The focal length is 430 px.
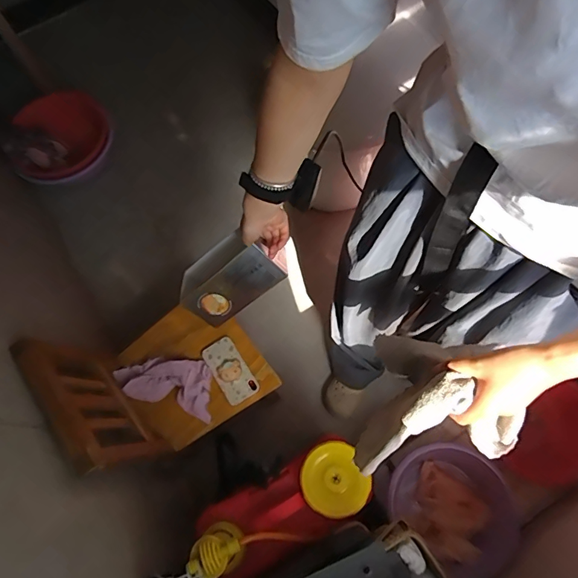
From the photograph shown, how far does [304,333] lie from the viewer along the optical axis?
132.3 centimetres

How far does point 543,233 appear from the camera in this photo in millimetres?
421

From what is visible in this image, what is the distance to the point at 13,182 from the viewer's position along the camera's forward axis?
54.83 inches

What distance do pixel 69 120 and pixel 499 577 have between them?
1.84 metres

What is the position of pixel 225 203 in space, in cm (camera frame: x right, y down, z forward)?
(-24.2, -32.7, 164.0)

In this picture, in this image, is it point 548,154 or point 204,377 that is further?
point 204,377

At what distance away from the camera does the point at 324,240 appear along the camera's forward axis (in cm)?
135.0

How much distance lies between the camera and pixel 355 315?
34.57 inches

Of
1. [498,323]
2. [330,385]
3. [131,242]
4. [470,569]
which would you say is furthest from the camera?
[131,242]

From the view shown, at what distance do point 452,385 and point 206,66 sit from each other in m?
1.59

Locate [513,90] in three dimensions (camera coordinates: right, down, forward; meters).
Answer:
(0.141, -0.124, 0.270)

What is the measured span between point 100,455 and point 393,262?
1.860 ft

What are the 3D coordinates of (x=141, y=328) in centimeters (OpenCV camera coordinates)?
(-48.7, 13.0, 142.3)

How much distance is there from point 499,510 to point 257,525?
0.53 metres

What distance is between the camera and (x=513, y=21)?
227 millimetres

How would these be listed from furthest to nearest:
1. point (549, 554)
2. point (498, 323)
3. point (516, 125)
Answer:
point (549, 554), point (498, 323), point (516, 125)

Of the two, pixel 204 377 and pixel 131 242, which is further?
pixel 131 242

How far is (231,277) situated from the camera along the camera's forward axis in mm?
727

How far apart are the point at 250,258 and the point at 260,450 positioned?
0.66 m

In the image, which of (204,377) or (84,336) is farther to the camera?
(84,336)

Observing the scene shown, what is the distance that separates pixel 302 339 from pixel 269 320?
11.6 cm

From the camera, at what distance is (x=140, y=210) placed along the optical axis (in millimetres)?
1515

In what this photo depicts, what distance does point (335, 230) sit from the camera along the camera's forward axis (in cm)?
135.5
